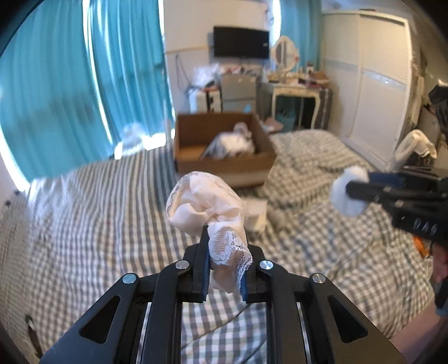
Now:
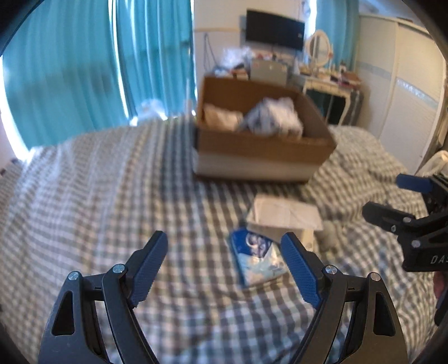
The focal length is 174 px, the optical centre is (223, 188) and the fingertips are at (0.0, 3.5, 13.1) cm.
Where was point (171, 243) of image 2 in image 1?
[168, 237]
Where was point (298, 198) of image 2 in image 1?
[254, 197]
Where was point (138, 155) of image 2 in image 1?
[135, 180]
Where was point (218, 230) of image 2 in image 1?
[199, 223]
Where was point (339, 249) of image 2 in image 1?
[292, 229]
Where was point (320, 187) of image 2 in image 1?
[273, 186]
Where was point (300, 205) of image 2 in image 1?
[253, 202]
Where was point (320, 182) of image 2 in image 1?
[273, 182]
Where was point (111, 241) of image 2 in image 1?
[127, 243]
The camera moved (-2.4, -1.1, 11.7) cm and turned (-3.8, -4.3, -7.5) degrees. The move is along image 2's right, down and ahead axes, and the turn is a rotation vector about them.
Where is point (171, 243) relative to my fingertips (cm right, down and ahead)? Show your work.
In image 1: (168, 237)
Lens distortion: small
Corrected for the turn = (168, 237) rotated by (3.8, 4.3, 7.5) degrees = (178, 217)
Parallax in y = 217 − 243 = -26 px
Pixels from centre = 217 − 188 = 29 px
Depth = (focal length × move down − pixels from centre × move ahead) / parallax = (174 × (-1.1) − 29 × 11.7) / (-26) = (-191.4 − 339.3) / (-26) = -530.7 / (-26) = 20.4 cm
Right of the camera ≈ -6.5 cm
Down from the camera ≈ 6.9 cm
From the fingertips = (right, down, depth) − fingertips = (-6.5, 6.9, 20.4) − (0.0, 3.5, 13.1) = (-6.5, 3.4, 7.3) cm
Would closing now pinch that exact spot? no
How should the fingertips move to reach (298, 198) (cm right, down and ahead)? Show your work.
In image 1: (254, 197)
Lens distortion: too large to triangulate
Estimated depth ≈ 27.5 cm
Right of the camera ≈ 12.7 cm
Down from the camera ≈ 1.7 cm
From the fingertips = (right, down, depth) − fingertips = (12.7, 1.7, 27.5) − (0.0, 3.5, 13.1) = (12.7, -1.8, 14.4) cm
Would closing now pinch that exact spot? no
